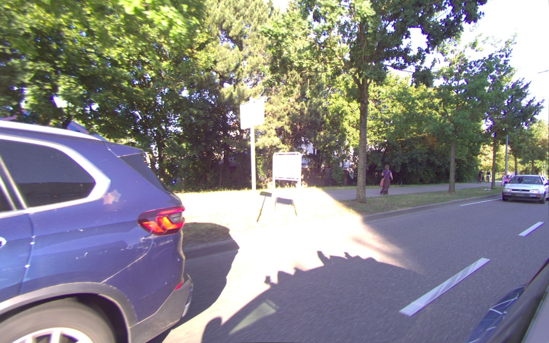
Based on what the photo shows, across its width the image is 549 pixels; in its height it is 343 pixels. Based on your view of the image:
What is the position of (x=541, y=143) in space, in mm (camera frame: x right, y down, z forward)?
(35665, -3072, 37362)

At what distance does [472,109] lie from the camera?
1694cm

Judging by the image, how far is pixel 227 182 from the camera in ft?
69.3

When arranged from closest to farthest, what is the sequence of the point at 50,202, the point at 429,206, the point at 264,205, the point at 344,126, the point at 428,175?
the point at 50,202, the point at 264,205, the point at 429,206, the point at 344,126, the point at 428,175

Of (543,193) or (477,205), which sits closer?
(477,205)

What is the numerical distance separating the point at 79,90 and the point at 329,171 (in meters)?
23.1

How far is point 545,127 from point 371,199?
46.1 meters

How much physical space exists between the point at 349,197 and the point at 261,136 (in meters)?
8.15

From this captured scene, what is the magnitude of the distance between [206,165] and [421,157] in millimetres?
18423

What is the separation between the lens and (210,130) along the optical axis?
59.7 feet

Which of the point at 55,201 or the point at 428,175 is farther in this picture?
the point at 428,175

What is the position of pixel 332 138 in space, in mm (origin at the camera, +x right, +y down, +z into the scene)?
(4833, -2231, 22199)

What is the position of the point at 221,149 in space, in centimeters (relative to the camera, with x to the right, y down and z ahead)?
(-316, -115, 1807)

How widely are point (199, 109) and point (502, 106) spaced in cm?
2216

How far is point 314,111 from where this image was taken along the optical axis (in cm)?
2016

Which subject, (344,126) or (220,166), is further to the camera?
(344,126)

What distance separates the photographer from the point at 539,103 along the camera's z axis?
20.5 metres

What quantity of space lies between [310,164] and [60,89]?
79.9 ft

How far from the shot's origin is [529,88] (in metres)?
21.7

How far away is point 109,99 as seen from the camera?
1248cm

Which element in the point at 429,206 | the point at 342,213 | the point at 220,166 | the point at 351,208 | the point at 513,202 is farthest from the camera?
the point at 220,166

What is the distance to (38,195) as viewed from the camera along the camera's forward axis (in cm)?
160

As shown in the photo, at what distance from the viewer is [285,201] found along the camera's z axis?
35.2 ft
